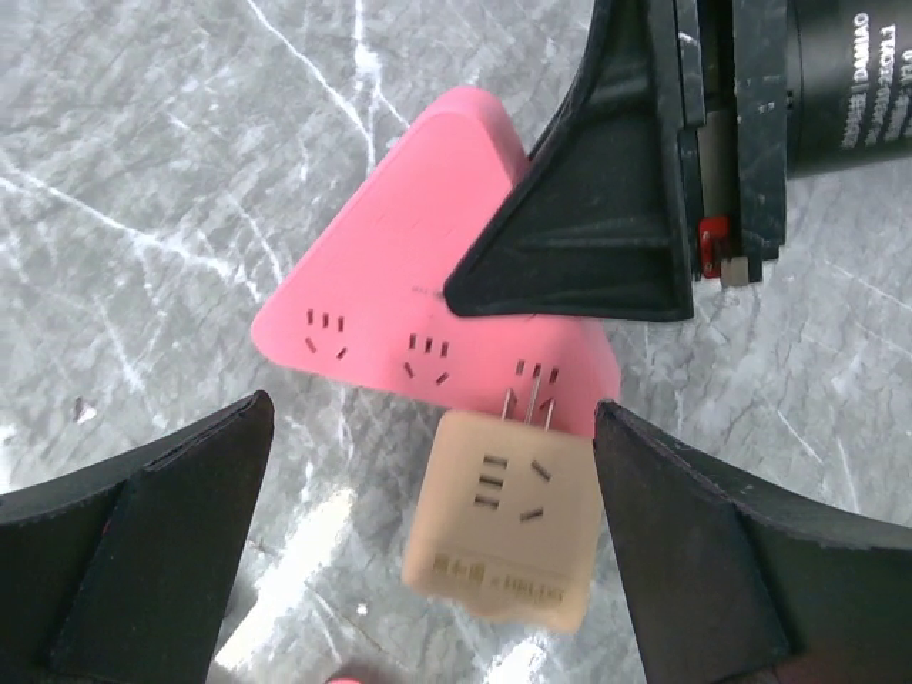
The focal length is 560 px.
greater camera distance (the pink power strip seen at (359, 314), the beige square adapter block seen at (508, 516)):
the pink power strip
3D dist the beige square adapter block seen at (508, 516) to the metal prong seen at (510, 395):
2 in
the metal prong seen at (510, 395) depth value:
8 in
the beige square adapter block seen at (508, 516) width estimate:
2 in
